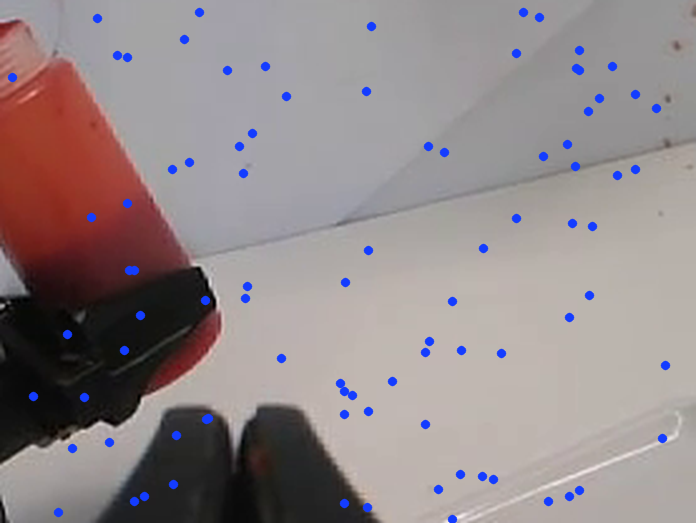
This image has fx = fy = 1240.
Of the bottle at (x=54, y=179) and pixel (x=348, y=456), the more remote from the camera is pixel (x=348, y=456).
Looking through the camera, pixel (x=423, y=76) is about 83.3 cm away.
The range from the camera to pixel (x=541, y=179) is 83.5 cm.
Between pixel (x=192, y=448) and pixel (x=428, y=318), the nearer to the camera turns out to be pixel (x=192, y=448).
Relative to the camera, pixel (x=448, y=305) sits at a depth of 72.8 cm.
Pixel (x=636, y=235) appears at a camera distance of 70.5 cm.
